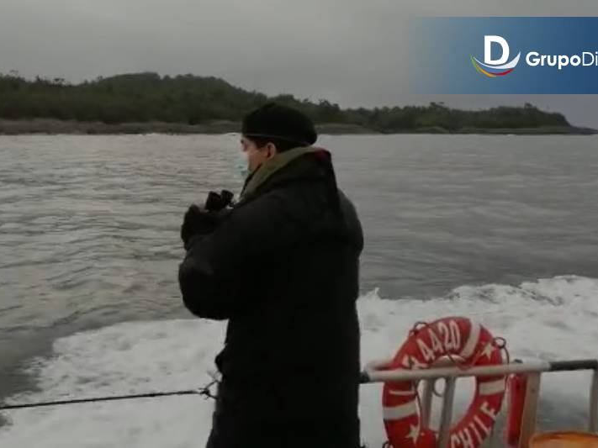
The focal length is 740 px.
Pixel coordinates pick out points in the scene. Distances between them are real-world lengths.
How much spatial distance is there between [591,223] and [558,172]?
23488mm

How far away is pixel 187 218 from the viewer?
6.73 feet

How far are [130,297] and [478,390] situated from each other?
7.28 m

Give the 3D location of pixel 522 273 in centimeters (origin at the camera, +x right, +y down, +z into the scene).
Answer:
(383, 85, 1260)

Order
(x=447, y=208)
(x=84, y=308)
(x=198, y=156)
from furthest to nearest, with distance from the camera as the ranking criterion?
(x=198, y=156) → (x=447, y=208) → (x=84, y=308)

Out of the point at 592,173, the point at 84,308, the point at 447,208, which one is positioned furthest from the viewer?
the point at 592,173

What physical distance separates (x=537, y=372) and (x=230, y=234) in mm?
2171

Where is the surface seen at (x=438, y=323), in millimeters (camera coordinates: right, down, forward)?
(639, 454, 3368)

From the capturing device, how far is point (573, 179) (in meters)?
36.5

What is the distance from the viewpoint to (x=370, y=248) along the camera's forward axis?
1497 centimetres

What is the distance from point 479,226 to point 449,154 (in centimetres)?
4911

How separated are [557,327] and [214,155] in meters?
45.0

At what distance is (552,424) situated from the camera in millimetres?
5626

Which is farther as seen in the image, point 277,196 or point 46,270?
point 46,270

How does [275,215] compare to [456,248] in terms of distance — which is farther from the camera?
[456,248]

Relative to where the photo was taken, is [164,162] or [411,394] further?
[164,162]

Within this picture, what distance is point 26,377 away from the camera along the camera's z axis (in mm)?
6682

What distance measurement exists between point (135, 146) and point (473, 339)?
202ft

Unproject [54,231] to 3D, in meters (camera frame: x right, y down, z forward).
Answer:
(-5.29, 0.16, 15.89)

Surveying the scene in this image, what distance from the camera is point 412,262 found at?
1336cm

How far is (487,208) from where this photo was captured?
22.9m

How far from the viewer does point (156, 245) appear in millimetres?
14459

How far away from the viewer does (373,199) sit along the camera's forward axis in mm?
25142
